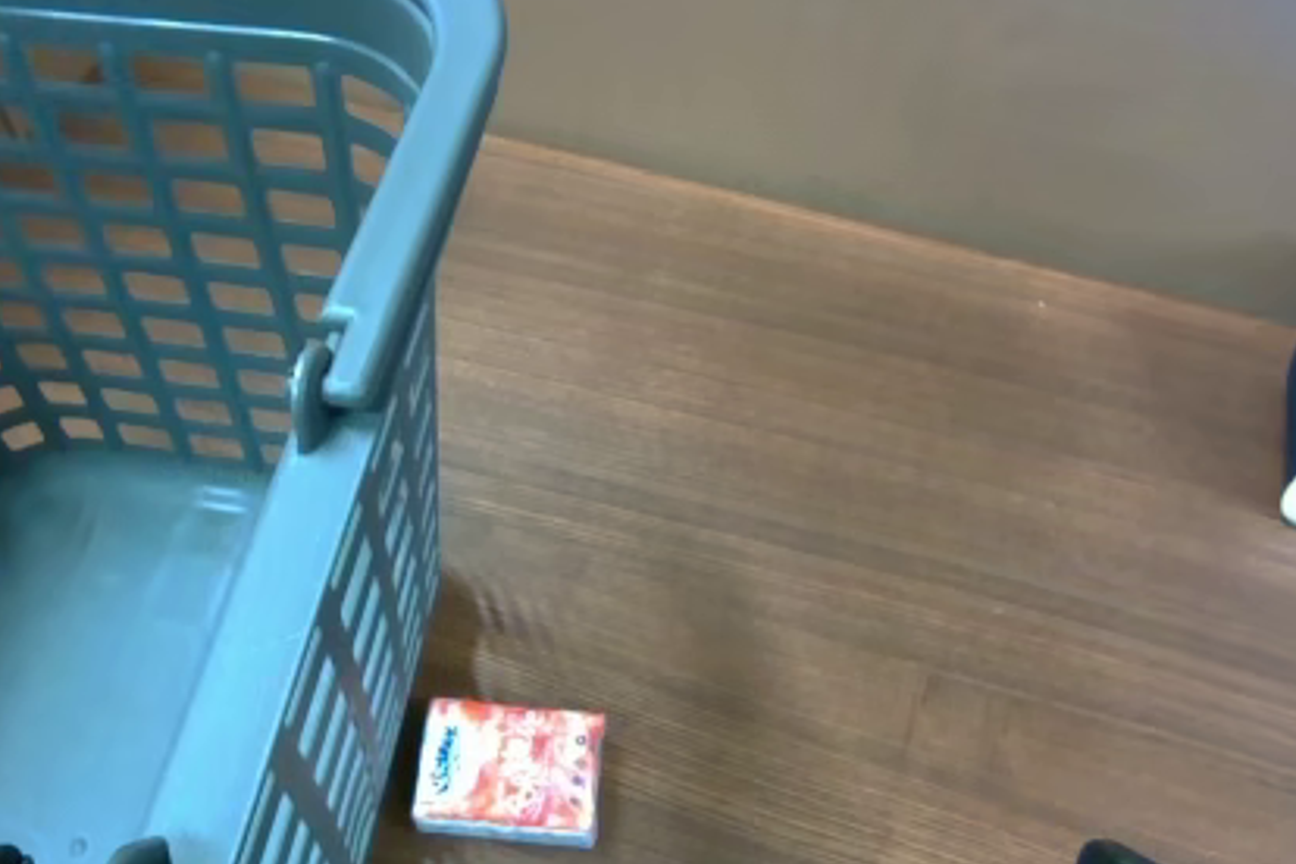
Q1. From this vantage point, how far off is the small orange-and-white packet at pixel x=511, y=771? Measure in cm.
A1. 40.8 centimetres

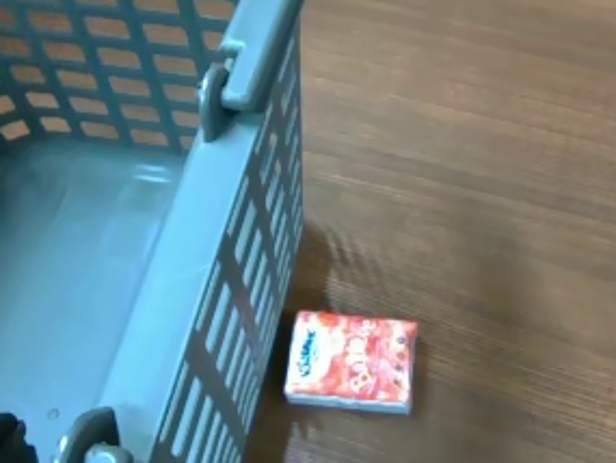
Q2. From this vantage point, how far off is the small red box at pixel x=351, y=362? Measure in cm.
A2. 40.8 centimetres

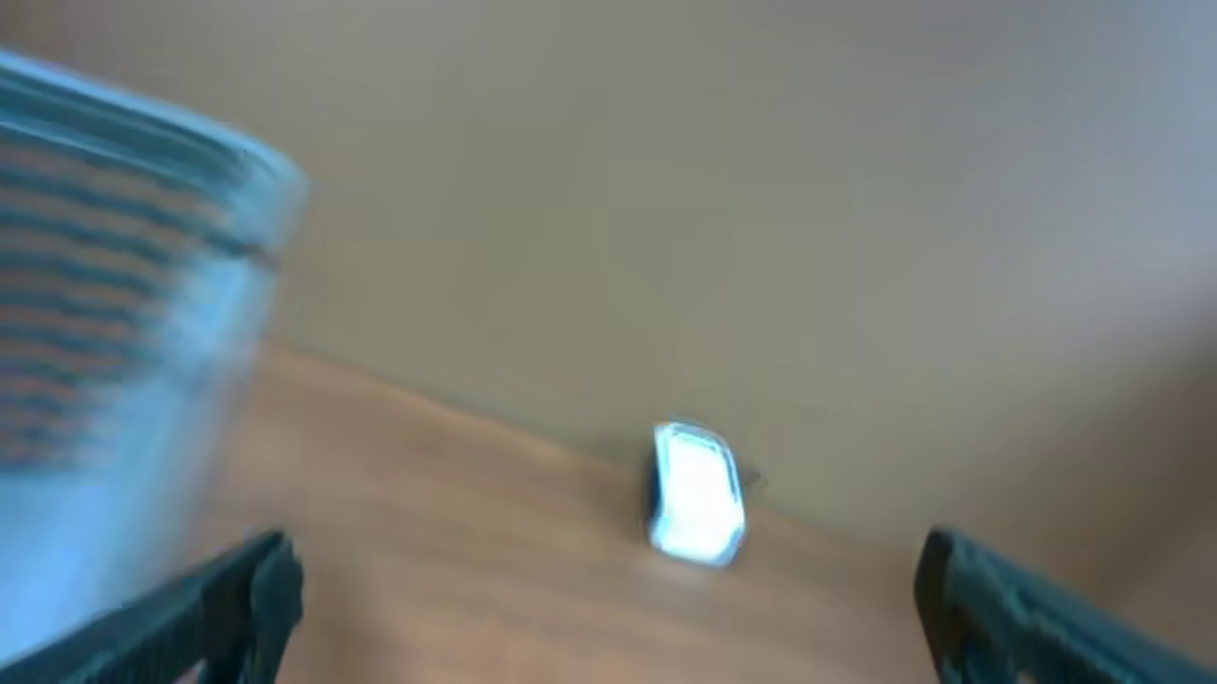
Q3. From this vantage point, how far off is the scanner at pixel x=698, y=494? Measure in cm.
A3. 63.9 centimetres

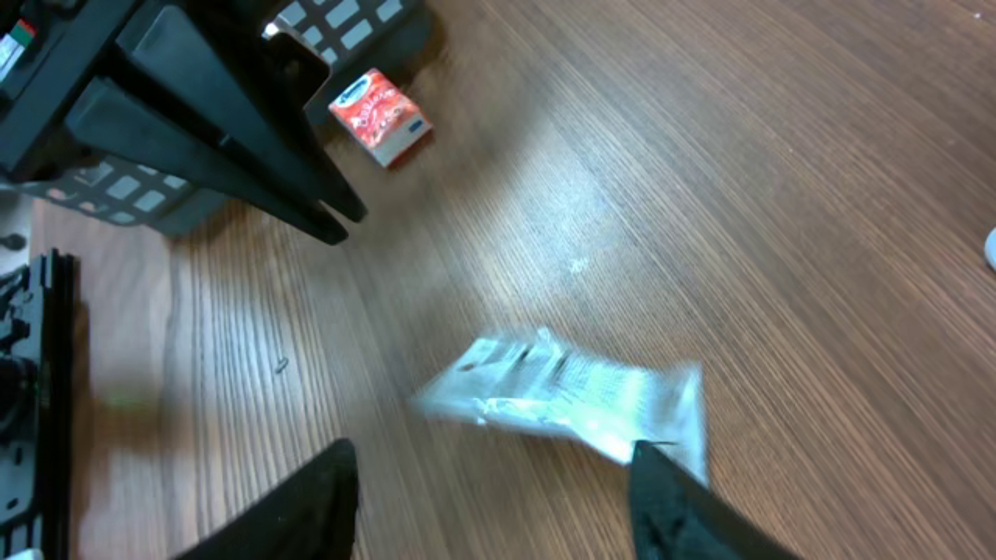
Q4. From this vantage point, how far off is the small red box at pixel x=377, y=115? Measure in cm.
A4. 39.1 centimetres

